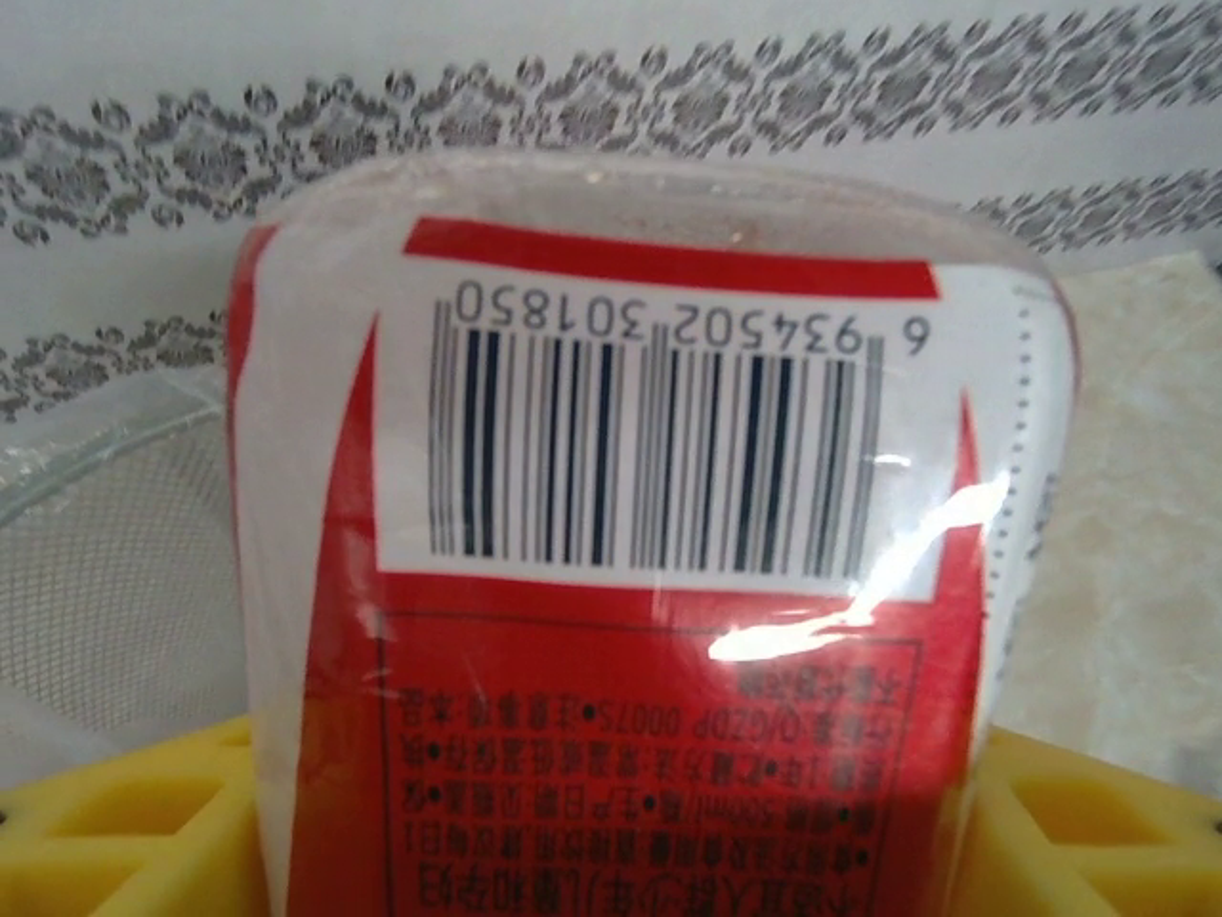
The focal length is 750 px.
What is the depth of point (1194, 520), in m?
0.54
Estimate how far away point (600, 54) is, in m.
0.35
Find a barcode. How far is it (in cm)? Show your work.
Location: (659, 457)
Endpoints: (429, 430), (875, 463)
Apparent span = √((875 − 429)² + (463 − 430)²) = 447 px
Real span ≈ 2.7 cm
Distance = focal length × real span ÷ apparent span = 750 × 2.7 ÷ 447 = 4.5 cm
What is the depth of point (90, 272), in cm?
37.5
